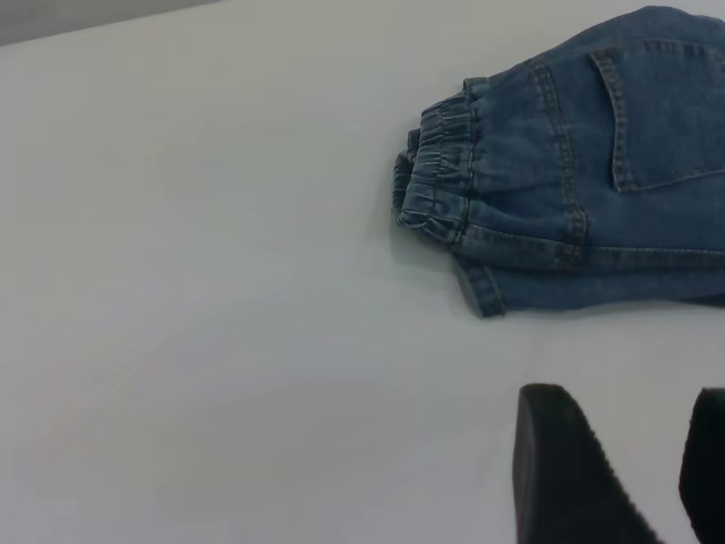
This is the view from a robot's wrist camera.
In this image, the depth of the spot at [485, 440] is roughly 435 millimeters.
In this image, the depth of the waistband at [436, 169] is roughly 492 millimeters.
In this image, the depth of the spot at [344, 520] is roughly 411 millimeters.
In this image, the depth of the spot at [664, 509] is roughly 411 millimeters.
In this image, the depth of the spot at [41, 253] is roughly 513 millimeters.
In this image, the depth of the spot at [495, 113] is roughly 509 millimeters.
